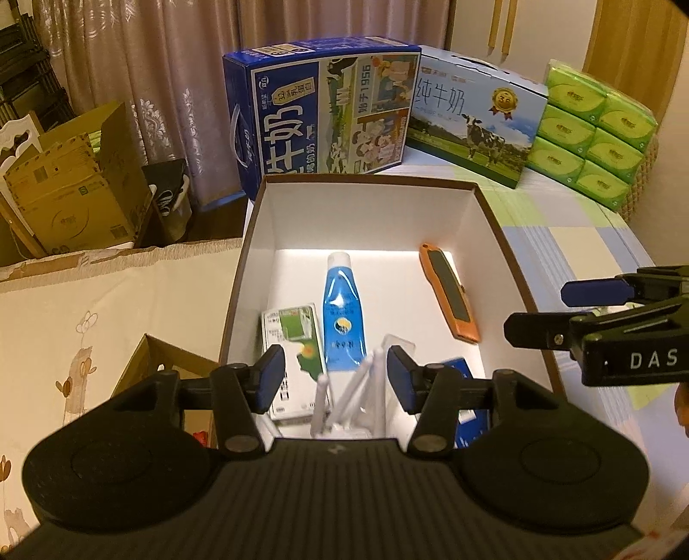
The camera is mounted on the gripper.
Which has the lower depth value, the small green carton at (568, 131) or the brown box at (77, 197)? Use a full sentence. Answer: Of the small green carton at (568, 131) and the brown box at (77, 197), the shallower in depth is the small green carton.
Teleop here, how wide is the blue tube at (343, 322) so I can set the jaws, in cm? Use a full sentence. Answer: The span of the blue tube at (343, 322) from edge to edge is 4.2 cm.
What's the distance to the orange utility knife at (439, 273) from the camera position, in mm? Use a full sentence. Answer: The distance between the lens and the orange utility knife at (439, 273) is 377 mm.
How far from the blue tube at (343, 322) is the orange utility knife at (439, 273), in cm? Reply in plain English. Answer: Straight-line distance, the orange utility knife at (439, 273) to the blue tube at (343, 322): 13.3 cm.
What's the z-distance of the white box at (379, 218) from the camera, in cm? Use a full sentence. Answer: The camera is separated from the white box at (379, 218) by 37.9 cm.
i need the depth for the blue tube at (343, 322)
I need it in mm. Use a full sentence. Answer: The blue tube at (343, 322) is at a depth of 342 mm.
